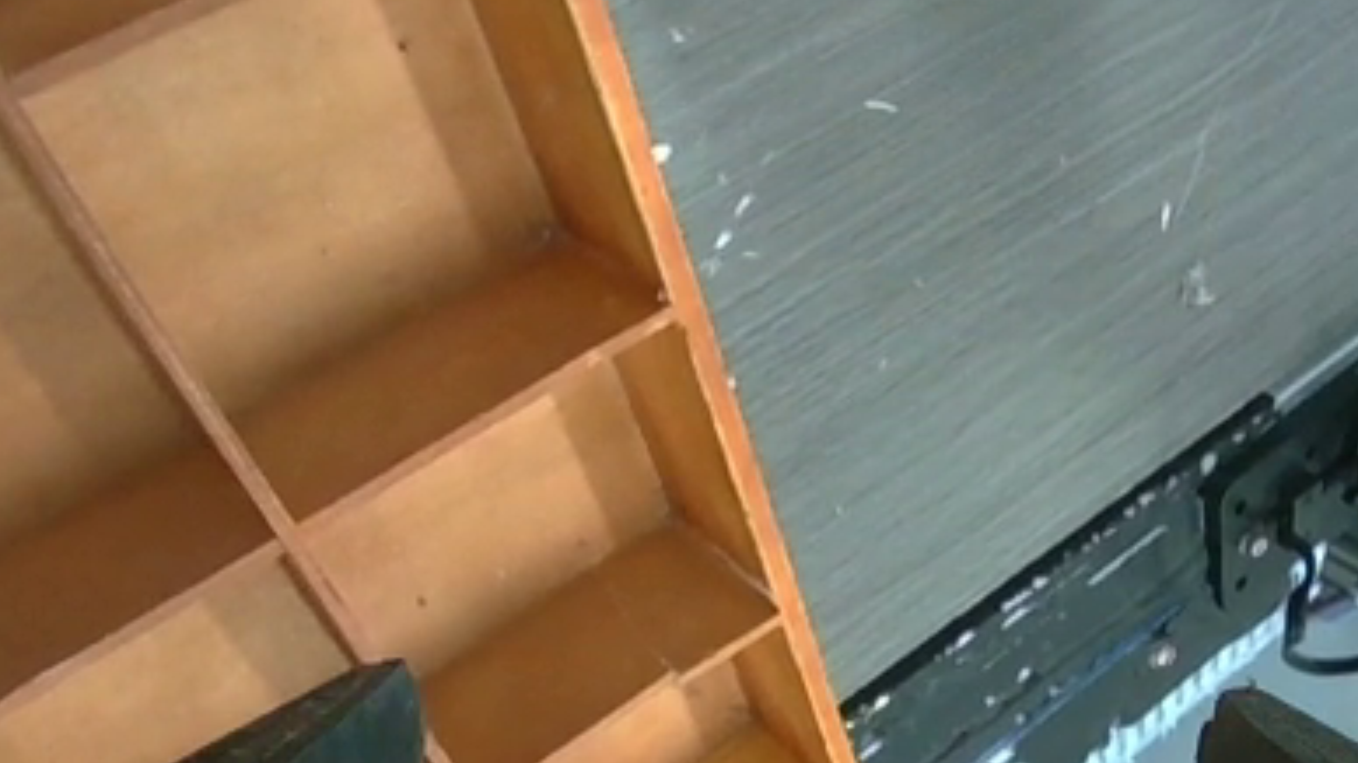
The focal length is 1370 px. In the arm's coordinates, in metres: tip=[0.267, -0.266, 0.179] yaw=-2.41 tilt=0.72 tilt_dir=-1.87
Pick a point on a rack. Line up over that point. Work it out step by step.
Rack: pixel (232, 337)
Spot straight below the gripper: (303, 268)
Gap right in the picture ≈ -0.016 m
Gap up in the picture ≈ -0.010 m
Picture right, in the arm's axes = (cos(yaw), sin(yaw)) = (cos(-2.41), sin(-2.41)) = (-0.744, -0.668)
Picture up, in the arm's axes = (-sin(yaw), cos(yaw)) = (0.668, -0.744)
Move = gap right × picture right + gap up × picture up = -0.016 × (-0.744, -0.668) + (-0.010) × (0.668, -0.744) = (0.005, 0.018) m
Target = tip + move = (0.267, -0.266) + (0.005, 0.018) = (0.272, -0.248) m
Length of the move = √(0.005² + 0.018²) = 0.019 m
Already lined up (within 0.02 m)? 0.019 < 0.02, so yes
